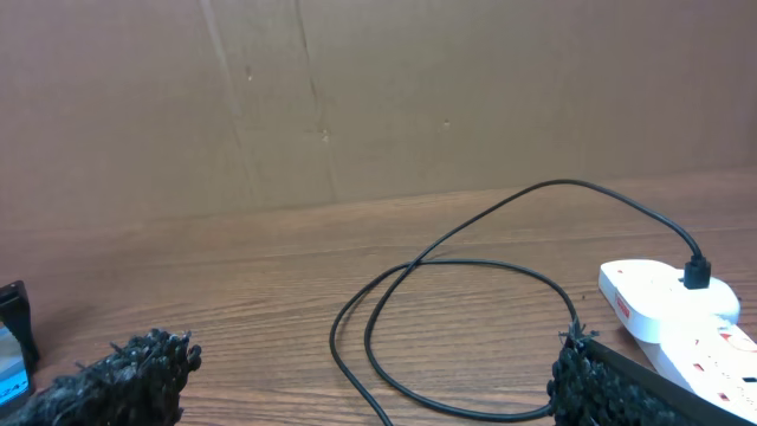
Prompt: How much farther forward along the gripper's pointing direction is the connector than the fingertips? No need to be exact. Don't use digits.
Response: Fifteen centimetres.

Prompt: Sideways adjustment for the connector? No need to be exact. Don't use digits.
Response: Right by twenty-two centimetres.

